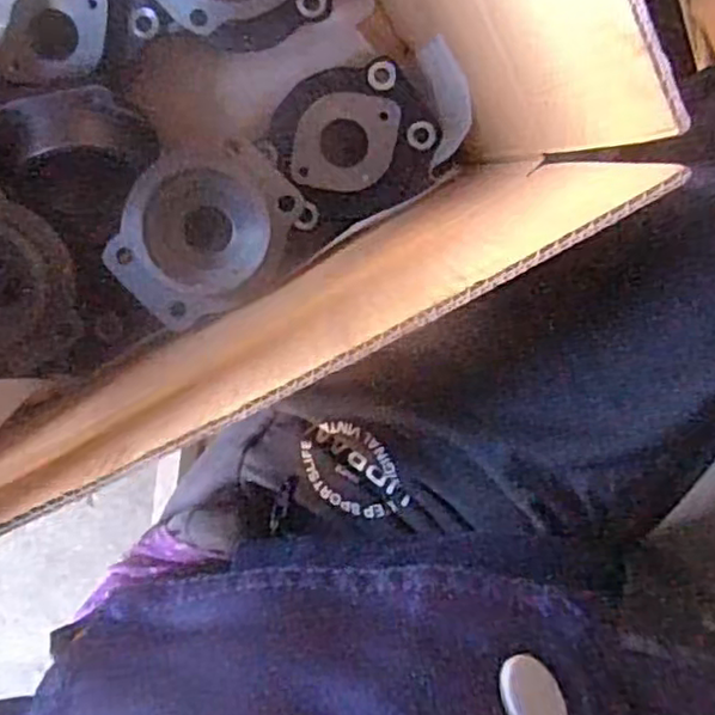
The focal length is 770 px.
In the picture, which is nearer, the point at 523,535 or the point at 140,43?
the point at 523,535

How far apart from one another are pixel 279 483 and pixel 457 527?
78 millimetres

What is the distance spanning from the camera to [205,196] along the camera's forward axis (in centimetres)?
49.6

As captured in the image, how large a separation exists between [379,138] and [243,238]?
11.5cm

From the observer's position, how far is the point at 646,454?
12.63 inches

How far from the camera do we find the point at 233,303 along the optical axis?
0.500m

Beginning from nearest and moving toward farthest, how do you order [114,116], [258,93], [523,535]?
1. [523,535]
2. [114,116]
3. [258,93]

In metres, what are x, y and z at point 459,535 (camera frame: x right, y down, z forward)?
(0.040, 0.070, 0.318)

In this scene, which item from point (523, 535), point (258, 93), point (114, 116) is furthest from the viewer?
point (258, 93)

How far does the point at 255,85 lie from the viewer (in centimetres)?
52.6

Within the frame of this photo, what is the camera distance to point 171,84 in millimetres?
508

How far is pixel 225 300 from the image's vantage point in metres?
0.495

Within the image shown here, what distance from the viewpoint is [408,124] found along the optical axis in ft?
1.735

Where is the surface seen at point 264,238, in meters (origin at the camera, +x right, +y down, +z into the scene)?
(-0.059, -0.075, 0.477)

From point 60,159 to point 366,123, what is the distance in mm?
201

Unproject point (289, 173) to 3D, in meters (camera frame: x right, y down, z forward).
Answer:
(-0.046, -0.124, 0.510)

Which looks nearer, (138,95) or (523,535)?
(523,535)

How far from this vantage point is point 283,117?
20.11 inches

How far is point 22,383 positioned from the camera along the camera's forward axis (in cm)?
47.3

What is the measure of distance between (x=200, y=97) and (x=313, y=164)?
0.306ft

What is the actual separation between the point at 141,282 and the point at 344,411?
0.220 metres

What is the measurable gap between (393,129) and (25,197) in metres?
0.246
